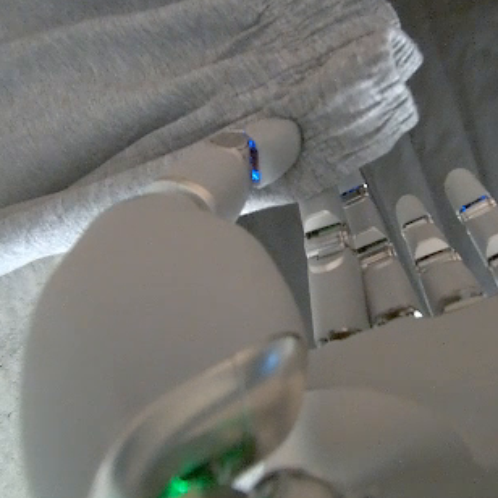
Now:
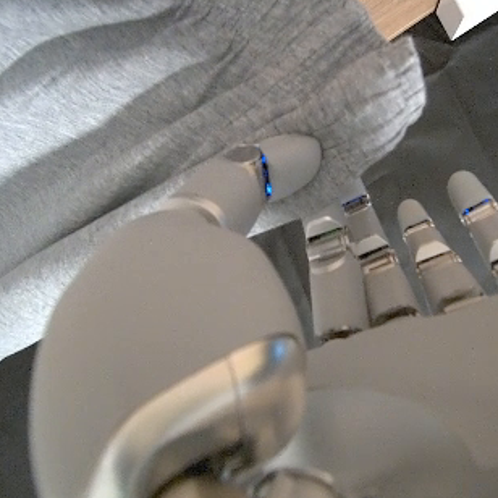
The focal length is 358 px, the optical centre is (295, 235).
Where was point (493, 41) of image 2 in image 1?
out of view
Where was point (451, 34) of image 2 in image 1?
out of view
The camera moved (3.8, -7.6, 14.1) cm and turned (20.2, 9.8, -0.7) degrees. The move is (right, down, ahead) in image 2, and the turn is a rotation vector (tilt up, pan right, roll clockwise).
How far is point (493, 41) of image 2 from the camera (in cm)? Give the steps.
Match in image 1: out of view, so can't triangulate
Estimated depth ≈ 47.1 cm
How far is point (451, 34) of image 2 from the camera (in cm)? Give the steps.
Match in image 1: out of view, so can't triangulate
Estimated depth ≈ 46.9 cm
